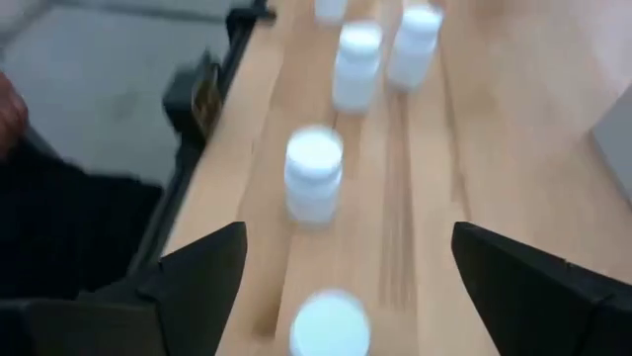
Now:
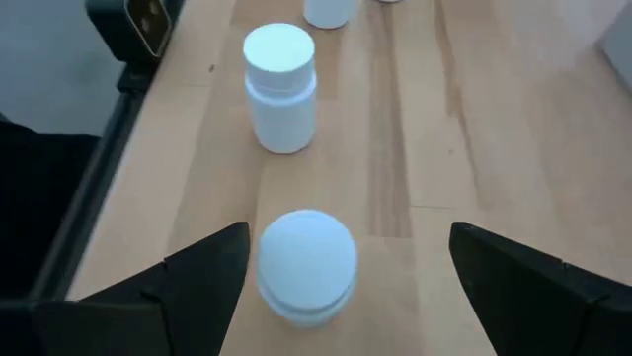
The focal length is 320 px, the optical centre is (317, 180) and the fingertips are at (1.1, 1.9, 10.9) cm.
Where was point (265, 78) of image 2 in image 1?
[301, 170]
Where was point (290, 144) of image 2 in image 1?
[316, 223]
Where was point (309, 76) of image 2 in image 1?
[336, 174]
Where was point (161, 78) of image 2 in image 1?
[209, 151]
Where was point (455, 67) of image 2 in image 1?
[461, 158]
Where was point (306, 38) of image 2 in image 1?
[335, 143]
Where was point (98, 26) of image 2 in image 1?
[168, 114]
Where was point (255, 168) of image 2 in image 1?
[285, 238]
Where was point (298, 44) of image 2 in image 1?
[328, 149]
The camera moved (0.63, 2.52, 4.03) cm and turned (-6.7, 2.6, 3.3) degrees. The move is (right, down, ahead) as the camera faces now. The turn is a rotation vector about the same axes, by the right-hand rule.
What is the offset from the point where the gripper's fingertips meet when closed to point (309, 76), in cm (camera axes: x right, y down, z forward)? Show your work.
Match in image 1: (336, 174)
Lens distortion: small
Without the rotation = (336, 174) rotated by (6.7, -2.6, -3.3) degrees = (320, 136)
Disparity in y = 136 - 76 = 60 px
Pixels from centre = 136 - 180 = -44 px
Depth = (focal length * move down - pixels from centre * move ahead) / disparity = (320 * 2.52 - (-44) * 4.03) / 60 = (806.4 - (-177.32)) / 60 = 983.72 / 60 = 16.4 cm
Right of the camera = (x - centre x) * depth / focal length = (309 - 317) * 16.4 / 320 = -0.4 cm
Down from the camera = (y - centre y) * depth / focal length = (76 - 180) * 16.4 / 320 = -5.3 cm
Offset = (right, down, depth) - fingertips = (-0.4, -5.3, 16.4) - (1.1, 1.9, 10.9) = (-1.5, -7.2, 5.5) cm
Is that point where the fingertips would close? no
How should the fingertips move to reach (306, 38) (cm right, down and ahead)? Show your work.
Match in image 1: (335, 143)
Lens distortion: small
Without the rotation = (335, 143) rotated by (6.7, -2.6, -3.3) degrees = (317, 104)
Disparity in y = 104 - 38 = 66 px
Pixels from centre = 104 - 180 = -76 px
Depth = (focal length * move down - pixels from centre * move ahead) / disparity = (320 * 2.52 - (-76) * 4.03) / 66 = (806.4 - (-306.28)) / 66 = 1112.68 / 66 = 16.9 cm
Right of the camera = (x - centre x) * depth / focal length = (306 - 317) * 16.9 / 320 = -0.6 cm
Down from the camera = (y - centre y) * depth / focal length = (38 - 180) * 16.9 / 320 = -7.5 cm
Offset = (right, down, depth) - fingertips = (-0.6, -7.5, 16.9) - (1.1, 1.9, 10.9) = (-1.7, -9.4, 6.0) cm
Is that point where the fingertips would close? no
